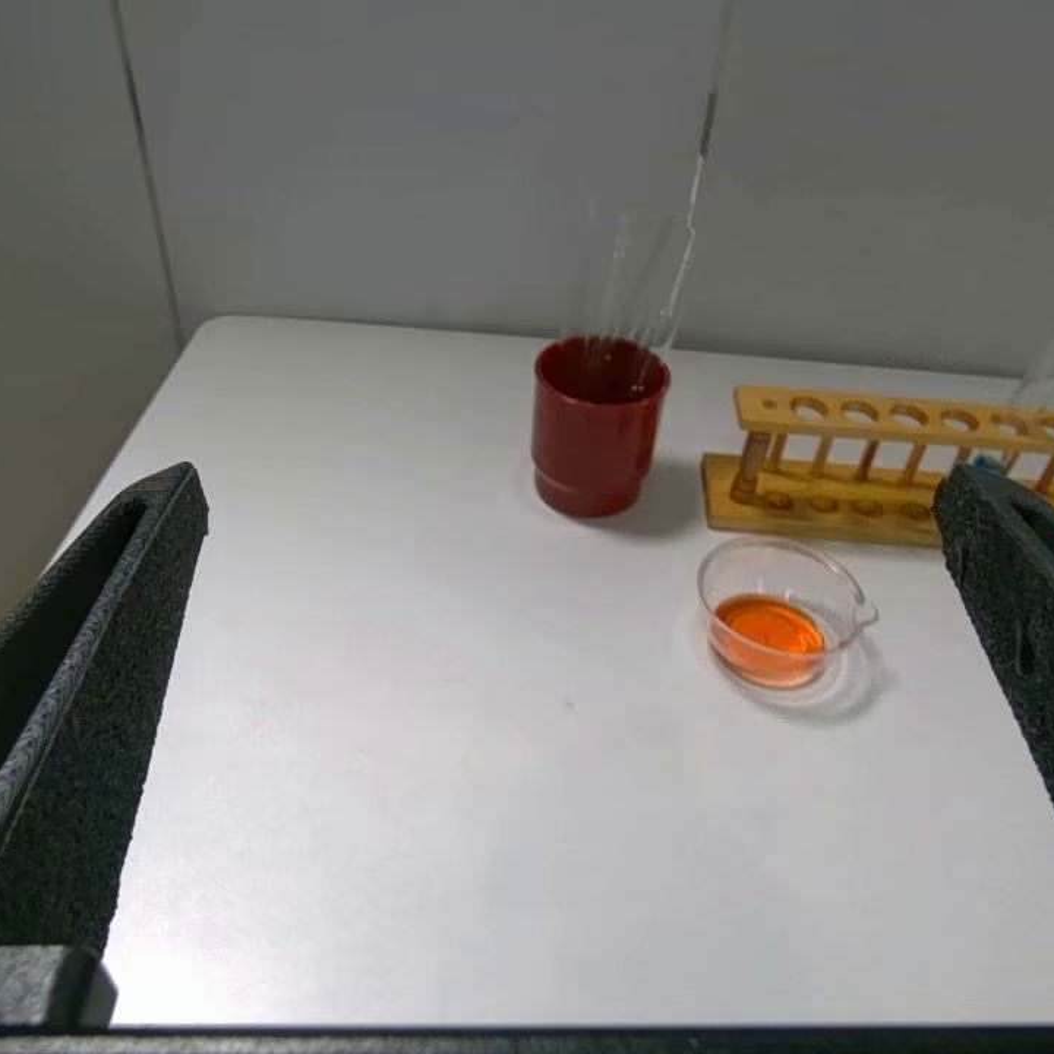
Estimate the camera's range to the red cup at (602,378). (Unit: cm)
It's roughly 59.9 cm from the lens.
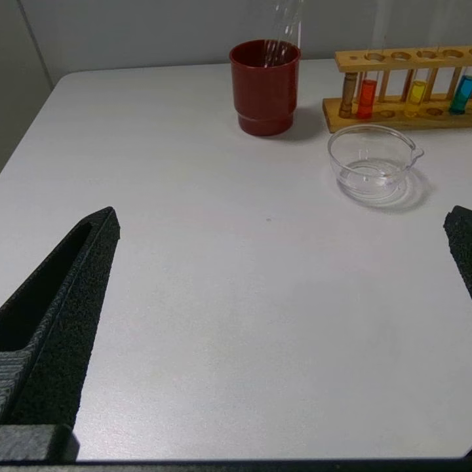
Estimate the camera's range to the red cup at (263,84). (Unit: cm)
It's roughly 46.9 cm from the lens.
